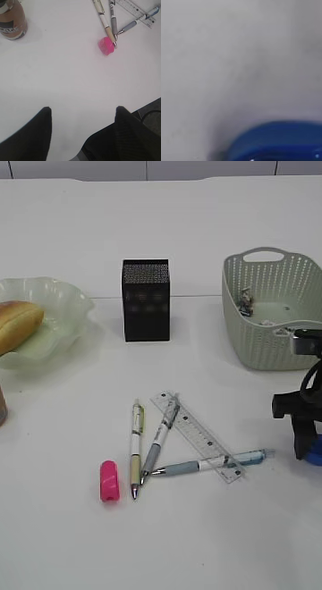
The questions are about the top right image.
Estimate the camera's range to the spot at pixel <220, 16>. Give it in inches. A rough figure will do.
4in
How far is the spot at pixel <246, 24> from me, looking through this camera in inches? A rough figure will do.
4in
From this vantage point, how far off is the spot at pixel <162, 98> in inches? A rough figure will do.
5in
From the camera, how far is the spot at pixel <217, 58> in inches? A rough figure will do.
5in
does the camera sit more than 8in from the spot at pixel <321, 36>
No
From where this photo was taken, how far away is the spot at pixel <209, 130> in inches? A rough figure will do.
5in
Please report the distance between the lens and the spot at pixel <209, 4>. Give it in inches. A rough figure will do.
4in
